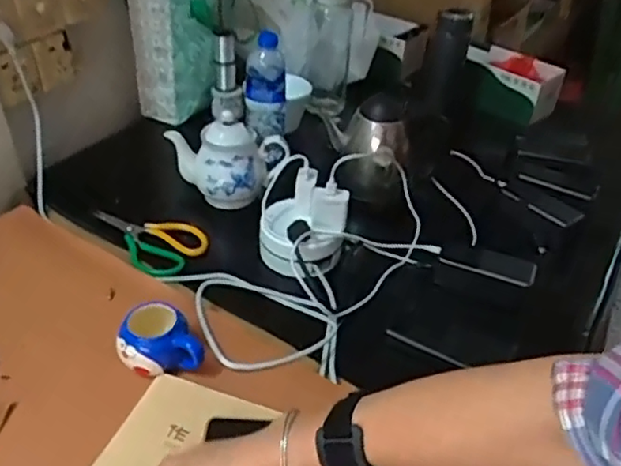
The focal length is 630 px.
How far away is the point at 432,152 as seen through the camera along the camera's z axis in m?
1.20

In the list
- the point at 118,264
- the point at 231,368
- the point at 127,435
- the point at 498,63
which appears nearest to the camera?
the point at 127,435

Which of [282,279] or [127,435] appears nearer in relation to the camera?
[127,435]

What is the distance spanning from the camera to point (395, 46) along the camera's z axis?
5.506 ft

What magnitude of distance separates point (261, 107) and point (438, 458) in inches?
34.76

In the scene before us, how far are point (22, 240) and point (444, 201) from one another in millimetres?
696

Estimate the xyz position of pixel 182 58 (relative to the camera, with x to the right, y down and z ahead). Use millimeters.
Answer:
(-265, -364, 1314)

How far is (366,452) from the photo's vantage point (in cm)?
43.2

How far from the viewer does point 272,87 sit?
116.0 centimetres

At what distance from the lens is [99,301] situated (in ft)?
2.70

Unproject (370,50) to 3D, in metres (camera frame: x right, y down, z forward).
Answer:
(0.152, -0.457, 1.585)

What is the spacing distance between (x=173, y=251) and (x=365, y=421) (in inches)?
23.80

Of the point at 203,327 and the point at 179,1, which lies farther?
the point at 179,1

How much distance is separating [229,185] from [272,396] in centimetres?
43.5

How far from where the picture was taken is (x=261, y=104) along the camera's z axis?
1.18m

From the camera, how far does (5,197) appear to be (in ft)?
3.47

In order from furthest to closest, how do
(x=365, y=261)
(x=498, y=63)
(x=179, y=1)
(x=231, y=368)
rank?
1. (x=498, y=63)
2. (x=179, y=1)
3. (x=365, y=261)
4. (x=231, y=368)

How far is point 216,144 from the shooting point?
3.422 feet

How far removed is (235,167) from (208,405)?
1.525 feet

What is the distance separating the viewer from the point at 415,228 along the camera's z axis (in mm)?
1049

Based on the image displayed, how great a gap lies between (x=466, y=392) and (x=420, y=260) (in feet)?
1.92

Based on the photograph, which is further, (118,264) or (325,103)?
(325,103)

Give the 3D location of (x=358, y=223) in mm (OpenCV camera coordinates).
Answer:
(79, -16, 1045)
